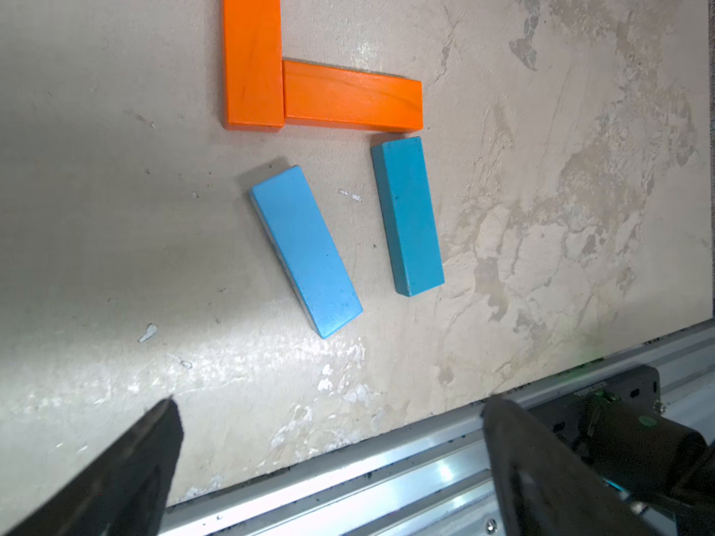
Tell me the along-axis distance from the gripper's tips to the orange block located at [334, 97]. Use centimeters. Approx. 13.1 centimeters.
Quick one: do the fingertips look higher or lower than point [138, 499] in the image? In the image, the fingertips appear higher than point [138, 499].
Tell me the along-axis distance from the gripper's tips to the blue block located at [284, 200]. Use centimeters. Approx. 9.7 centimeters.
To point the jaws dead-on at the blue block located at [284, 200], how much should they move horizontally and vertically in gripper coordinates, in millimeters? You'd move 30 millimeters left and 21 millimeters up.
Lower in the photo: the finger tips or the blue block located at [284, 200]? In the photo, the finger tips appear lower than the blue block located at [284, 200].
